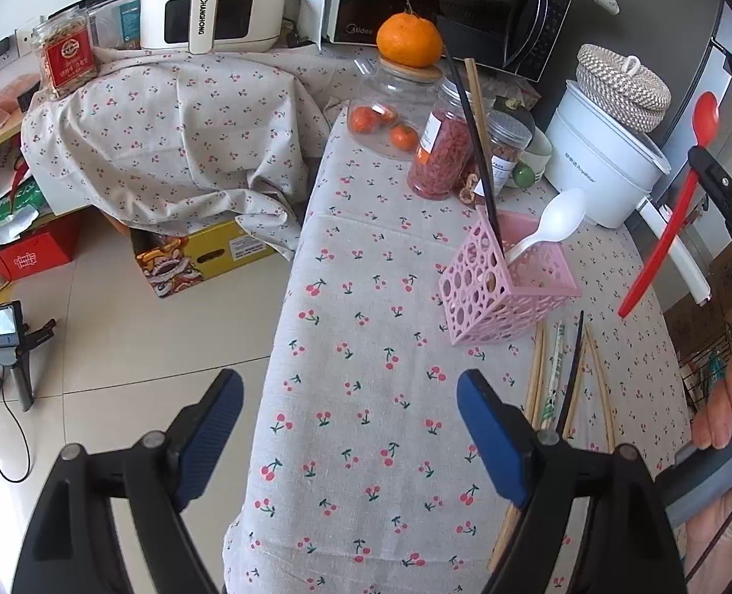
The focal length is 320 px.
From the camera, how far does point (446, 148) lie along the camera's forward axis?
0.991 ft

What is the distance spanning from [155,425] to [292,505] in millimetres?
413

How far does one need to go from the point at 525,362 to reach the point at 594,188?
0.322m

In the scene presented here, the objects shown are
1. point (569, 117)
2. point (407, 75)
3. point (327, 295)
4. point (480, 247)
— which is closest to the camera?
point (480, 247)

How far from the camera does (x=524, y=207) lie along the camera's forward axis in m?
0.405

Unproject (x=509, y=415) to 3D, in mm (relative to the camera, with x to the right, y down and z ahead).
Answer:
(43, 35, 83)

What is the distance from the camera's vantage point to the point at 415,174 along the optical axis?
349mm

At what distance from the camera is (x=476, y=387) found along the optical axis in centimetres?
9.8

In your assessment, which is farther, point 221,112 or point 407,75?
point 221,112

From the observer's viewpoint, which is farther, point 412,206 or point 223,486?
point 223,486

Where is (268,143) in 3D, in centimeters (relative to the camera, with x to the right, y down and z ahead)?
(-15.2, -24.5, 44.6)

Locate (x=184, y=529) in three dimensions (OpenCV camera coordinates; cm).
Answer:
(-3.6, 4.8, 4.3)

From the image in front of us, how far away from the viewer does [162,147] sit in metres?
0.358

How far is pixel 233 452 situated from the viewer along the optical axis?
0.464 metres

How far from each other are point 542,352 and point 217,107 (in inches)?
19.72

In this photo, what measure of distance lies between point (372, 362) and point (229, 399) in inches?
6.45

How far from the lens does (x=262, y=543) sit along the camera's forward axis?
15.7 centimetres

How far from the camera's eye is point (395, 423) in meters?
0.224

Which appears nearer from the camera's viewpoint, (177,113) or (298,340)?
(298,340)

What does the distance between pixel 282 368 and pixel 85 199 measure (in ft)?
1.522

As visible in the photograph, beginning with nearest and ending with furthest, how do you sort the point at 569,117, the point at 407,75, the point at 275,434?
the point at 275,434 < the point at 407,75 < the point at 569,117

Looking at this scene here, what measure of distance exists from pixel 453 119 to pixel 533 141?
219 mm

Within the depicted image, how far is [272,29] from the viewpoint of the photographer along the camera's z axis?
34.5 centimetres
